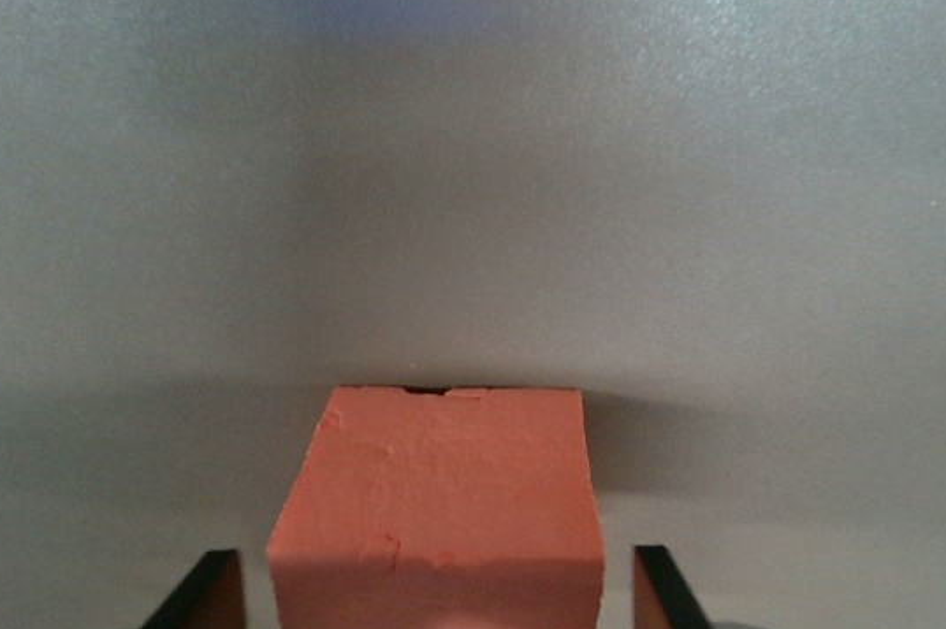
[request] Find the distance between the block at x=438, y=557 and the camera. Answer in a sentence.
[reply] Relative to the camera, the block at x=438, y=557 sits at a depth of 12.6 centimetres.
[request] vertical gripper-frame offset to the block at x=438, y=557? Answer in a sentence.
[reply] From the hand camera's perspective, the block at x=438, y=557 is offset from the gripper centerline by 1.9 centimetres up.
